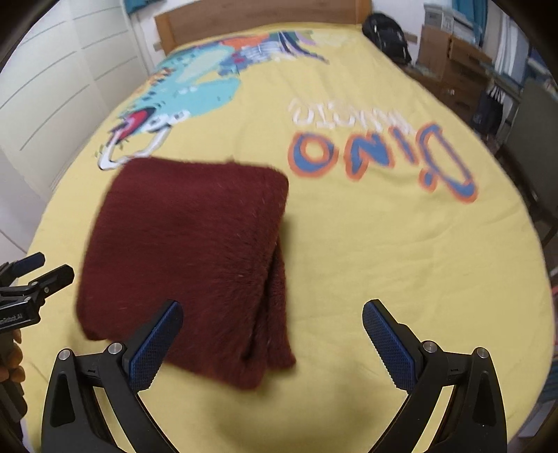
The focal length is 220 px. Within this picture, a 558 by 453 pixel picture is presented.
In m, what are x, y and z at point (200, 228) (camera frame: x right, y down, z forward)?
(-0.062, -0.008, 0.172)

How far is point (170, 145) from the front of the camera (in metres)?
0.386

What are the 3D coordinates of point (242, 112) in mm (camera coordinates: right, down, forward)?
(-72, -279, 417)

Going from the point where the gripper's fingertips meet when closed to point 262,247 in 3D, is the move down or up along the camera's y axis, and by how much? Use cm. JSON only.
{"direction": "up", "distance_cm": 2.9}

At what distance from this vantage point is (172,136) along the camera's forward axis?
40.6 centimetres

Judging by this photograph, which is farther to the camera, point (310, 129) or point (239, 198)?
point (310, 129)

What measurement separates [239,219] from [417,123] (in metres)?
0.486

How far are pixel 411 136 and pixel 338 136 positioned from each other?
0.171 m

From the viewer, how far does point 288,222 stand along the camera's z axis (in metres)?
0.262

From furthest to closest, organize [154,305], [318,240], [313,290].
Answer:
[318,240]
[313,290]
[154,305]

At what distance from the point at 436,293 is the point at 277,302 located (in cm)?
18.8

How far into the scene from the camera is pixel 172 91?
0.609m

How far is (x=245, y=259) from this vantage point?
0.517 ft

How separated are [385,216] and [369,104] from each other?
358 mm

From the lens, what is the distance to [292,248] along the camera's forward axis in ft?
0.802

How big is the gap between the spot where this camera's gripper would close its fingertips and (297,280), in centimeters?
10.0

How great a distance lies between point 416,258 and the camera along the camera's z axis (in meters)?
0.218

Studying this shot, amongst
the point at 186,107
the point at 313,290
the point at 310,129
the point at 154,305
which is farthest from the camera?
the point at 186,107

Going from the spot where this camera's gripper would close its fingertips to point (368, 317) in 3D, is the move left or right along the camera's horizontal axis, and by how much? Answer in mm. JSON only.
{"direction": "right", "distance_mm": 47}

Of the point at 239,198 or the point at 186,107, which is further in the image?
the point at 186,107

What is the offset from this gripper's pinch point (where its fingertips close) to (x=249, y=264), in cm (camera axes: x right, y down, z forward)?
(-2.0, -1.7, 2.8)

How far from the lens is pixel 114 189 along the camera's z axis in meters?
0.208

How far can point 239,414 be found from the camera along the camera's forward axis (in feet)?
0.528

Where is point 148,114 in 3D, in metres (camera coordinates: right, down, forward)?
(-0.410, -0.399, 0.523)

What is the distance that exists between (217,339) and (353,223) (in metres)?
0.199

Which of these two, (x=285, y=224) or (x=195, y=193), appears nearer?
(x=195, y=193)

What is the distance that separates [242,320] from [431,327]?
20.4 cm
